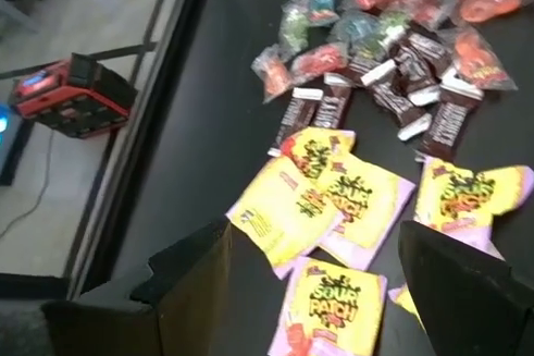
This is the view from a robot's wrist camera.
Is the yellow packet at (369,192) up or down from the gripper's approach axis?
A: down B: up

A: down

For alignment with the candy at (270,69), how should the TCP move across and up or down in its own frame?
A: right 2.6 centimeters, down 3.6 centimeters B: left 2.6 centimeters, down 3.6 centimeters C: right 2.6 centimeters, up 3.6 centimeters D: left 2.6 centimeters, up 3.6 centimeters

D: left 2.6 centimeters, up 3.6 centimeters

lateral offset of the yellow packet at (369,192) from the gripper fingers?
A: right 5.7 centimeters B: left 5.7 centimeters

A: right 5.7 centimeters

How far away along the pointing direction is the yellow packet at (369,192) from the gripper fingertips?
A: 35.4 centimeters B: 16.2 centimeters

B: 16.2 centimeters

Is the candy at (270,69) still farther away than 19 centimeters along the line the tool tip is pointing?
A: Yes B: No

A: Yes

